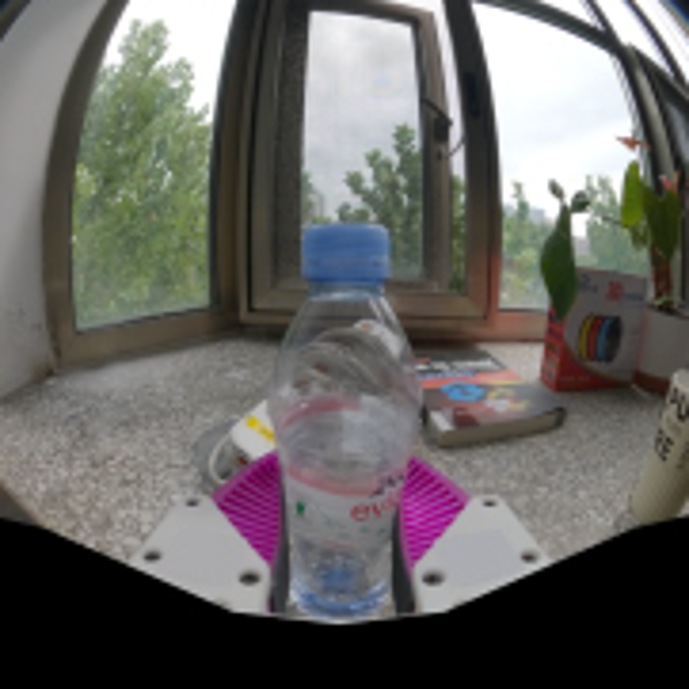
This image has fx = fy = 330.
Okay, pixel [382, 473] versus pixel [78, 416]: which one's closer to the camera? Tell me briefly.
Should be pixel [382, 473].

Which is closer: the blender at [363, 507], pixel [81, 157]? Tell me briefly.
I can't find the blender in this picture.

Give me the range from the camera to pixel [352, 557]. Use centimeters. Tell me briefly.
Around 12.2 centimetres.

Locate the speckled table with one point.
[85, 432]

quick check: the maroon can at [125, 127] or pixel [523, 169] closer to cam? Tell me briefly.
I can't see the maroon can here.

